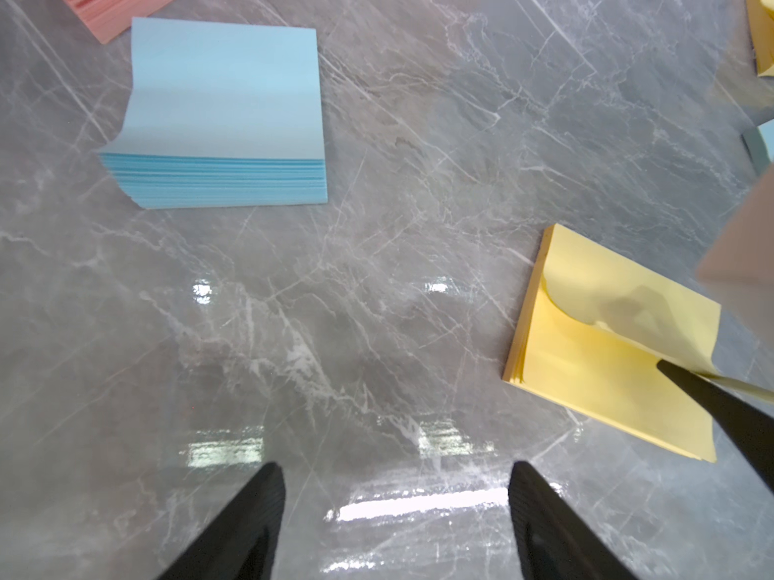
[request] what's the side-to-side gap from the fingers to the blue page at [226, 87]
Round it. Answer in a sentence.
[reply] Laterally, the blue page at [226, 87] lies away from the gripper tips by 7 centimetres to the left.
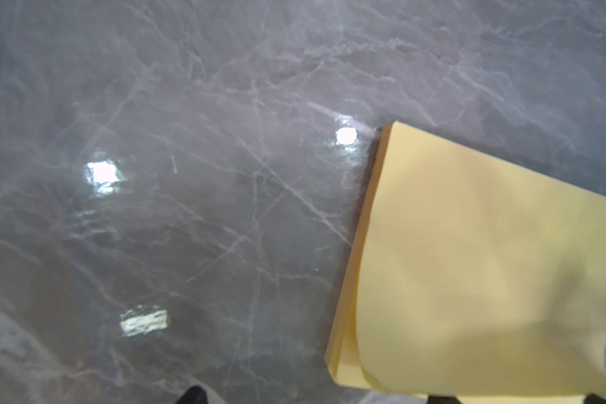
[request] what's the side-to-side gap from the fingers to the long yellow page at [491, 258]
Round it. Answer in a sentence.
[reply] Laterally, the long yellow page at [491, 258] lies away from the gripper tips by 6 centimetres to the right.
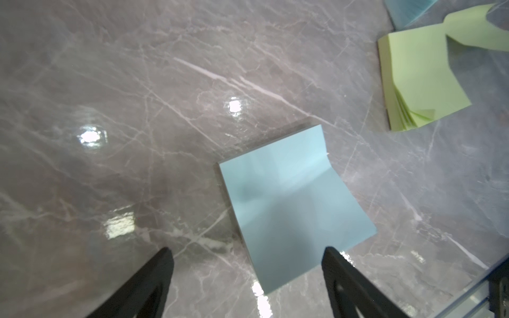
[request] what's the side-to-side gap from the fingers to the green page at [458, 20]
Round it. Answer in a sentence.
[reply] Laterally, the green page at [458, 20] lies away from the gripper tips by 21 centimetres to the right.
